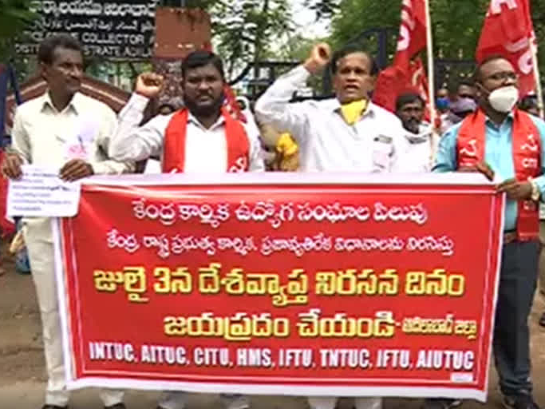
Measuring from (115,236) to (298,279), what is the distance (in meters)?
0.83

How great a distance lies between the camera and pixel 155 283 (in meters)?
3.78

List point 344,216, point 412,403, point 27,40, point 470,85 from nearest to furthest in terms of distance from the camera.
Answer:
point 344,216
point 412,403
point 470,85
point 27,40

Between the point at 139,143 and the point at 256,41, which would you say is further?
the point at 256,41

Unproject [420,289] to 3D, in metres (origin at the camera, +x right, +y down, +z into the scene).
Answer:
(0.65, 0.37, 3.72)

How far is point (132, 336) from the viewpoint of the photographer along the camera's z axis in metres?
3.82

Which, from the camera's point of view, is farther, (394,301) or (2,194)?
(2,194)

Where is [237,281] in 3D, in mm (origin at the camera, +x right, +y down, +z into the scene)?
(-155, 339, 3758)

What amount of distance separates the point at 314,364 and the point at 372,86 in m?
1.29

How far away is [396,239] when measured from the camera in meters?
3.68

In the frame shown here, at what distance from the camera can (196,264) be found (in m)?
3.76

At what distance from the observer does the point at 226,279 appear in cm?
376

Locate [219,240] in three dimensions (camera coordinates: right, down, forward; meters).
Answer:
(-0.23, 0.16, 3.74)

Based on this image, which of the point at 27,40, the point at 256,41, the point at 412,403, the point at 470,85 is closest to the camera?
the point at 412,403

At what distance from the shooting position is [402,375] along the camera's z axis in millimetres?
3787

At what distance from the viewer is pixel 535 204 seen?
3.95 meters

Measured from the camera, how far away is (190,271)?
3.77 metres

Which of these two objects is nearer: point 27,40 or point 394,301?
point 394,301

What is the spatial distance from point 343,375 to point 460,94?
170 inches

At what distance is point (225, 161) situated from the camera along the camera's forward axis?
3.88 metres

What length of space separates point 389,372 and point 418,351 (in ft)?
0.52

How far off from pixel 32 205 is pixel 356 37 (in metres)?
4.85

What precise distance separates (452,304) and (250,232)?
939mm
